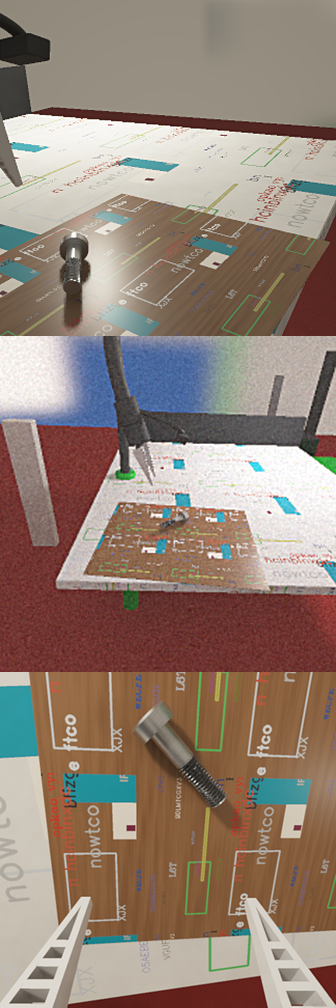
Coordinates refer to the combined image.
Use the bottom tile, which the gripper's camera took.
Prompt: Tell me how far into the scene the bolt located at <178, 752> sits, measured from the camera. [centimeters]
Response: 22.3 centimeters

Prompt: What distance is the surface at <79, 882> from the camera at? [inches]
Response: 11.0 inches

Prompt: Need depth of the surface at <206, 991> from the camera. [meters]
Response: 1.467 meters

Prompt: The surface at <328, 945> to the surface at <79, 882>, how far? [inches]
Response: 13.5 inches

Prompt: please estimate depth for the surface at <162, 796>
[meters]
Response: 0.262 meters

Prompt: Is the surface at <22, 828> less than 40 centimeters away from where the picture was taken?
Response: yep

